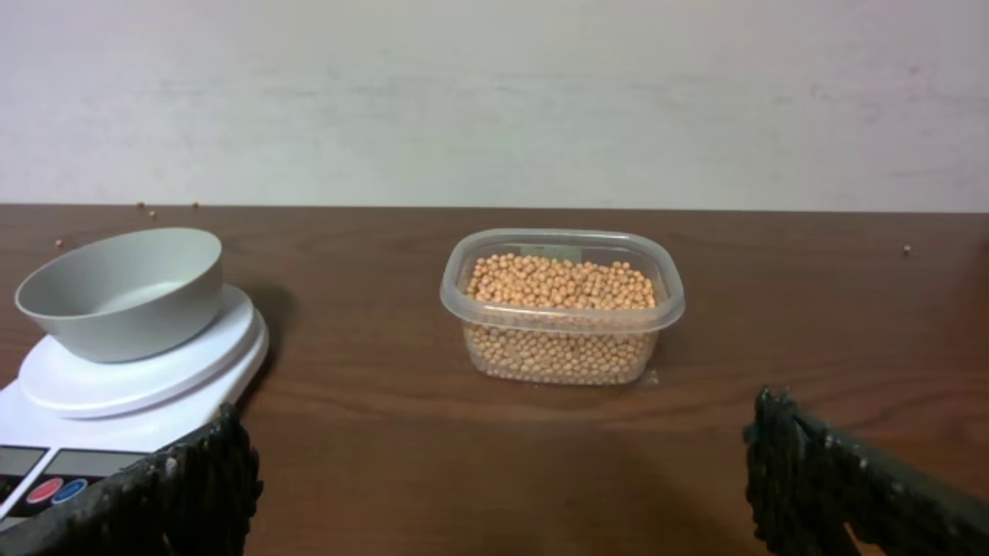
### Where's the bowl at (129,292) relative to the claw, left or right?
left

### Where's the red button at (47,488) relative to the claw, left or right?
left

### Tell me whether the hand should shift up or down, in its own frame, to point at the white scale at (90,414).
down

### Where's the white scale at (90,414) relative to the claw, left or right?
left

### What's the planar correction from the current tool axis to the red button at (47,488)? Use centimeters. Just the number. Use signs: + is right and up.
-23.9, -14.4

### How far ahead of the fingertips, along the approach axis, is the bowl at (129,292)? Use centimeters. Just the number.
27.0

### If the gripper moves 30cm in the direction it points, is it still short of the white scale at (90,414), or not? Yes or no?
no

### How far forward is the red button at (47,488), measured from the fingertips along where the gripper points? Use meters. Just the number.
0.122

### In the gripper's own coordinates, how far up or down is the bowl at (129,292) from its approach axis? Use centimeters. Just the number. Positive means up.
-10.1

